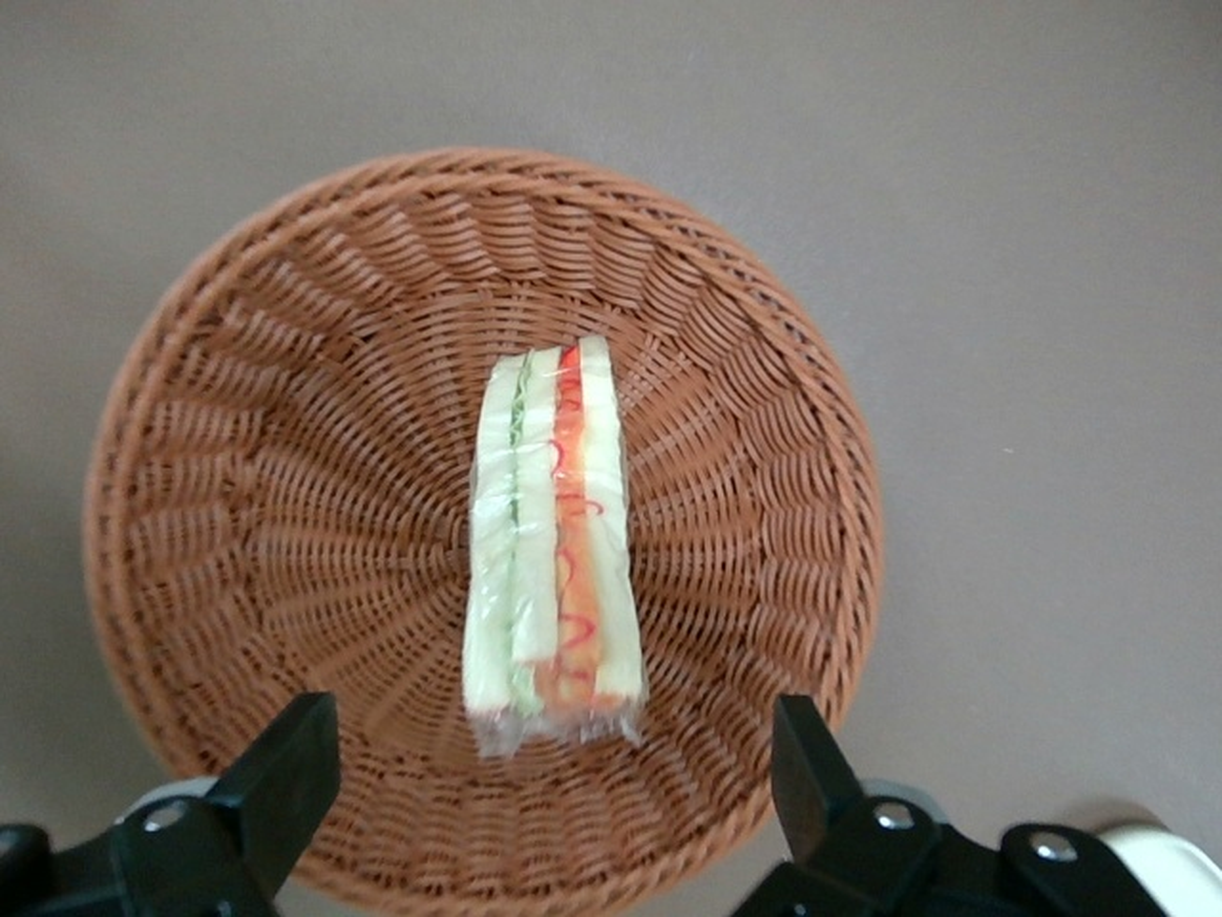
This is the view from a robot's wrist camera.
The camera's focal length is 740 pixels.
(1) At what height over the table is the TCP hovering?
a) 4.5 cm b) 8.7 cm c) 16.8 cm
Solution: c
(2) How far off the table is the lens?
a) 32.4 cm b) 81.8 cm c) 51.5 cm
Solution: a
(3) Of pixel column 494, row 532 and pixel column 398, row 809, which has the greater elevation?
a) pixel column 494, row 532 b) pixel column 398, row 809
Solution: a
